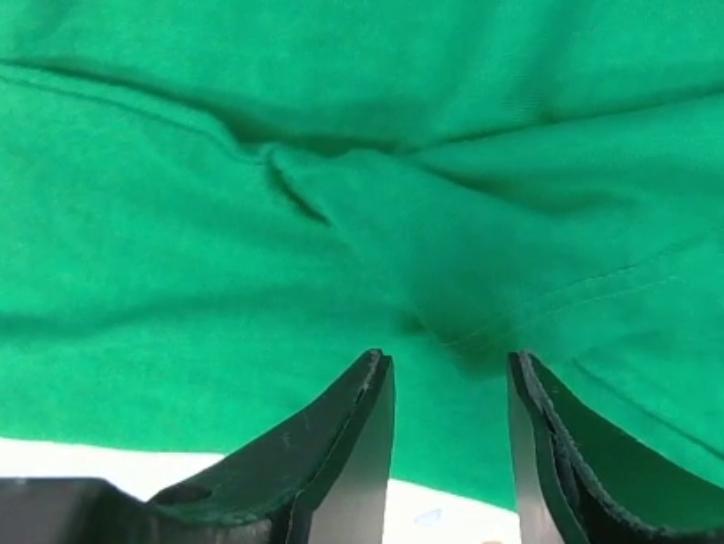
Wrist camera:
### I'd like the distance from the camera to the spot at pixel (x=693, y=196). In millimetres, please. Tell me briefly.
It's 145 mm away.

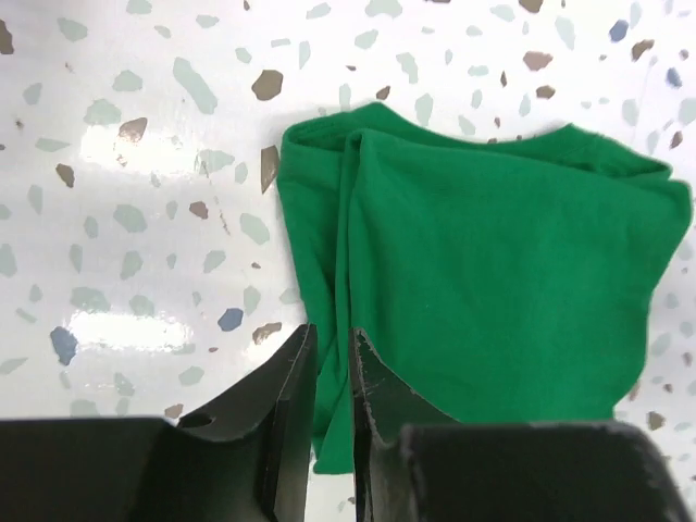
### I'd like the distance from the camera to the spot at pixel (x=500, y=386). In millimetres, please. Tell me briefly.
It's 264 mm away.

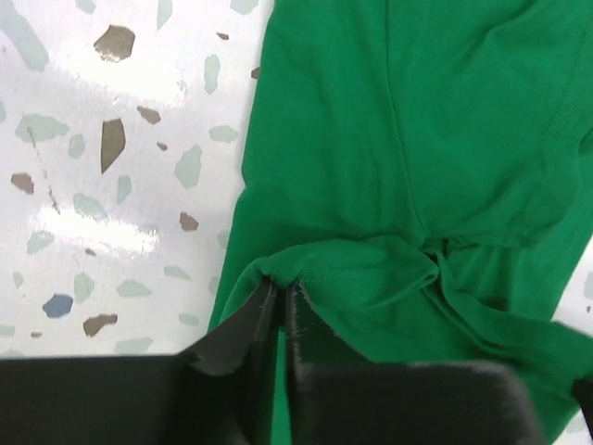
### I'd like the distance from the camera to the spot at pixel (x=380, y=126). In millimetres, please. Tell me briefly.
It's 183 mm away.

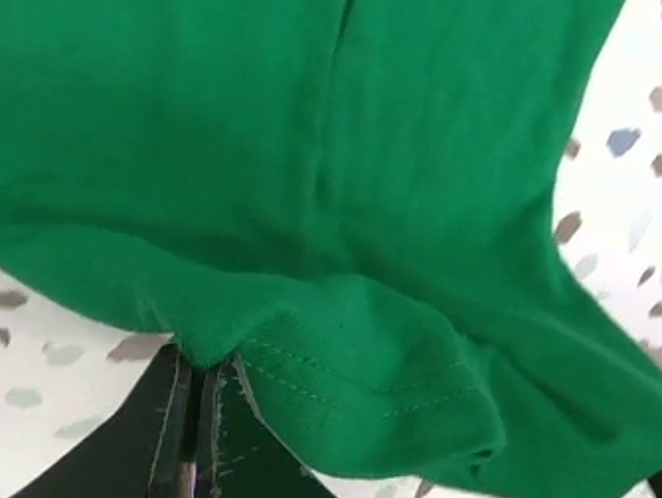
### I'd like the distance from the camera to the spot at pixel (x=309, y=107). In millimetres, please. Tell me briefly.
It's 247 mm away.

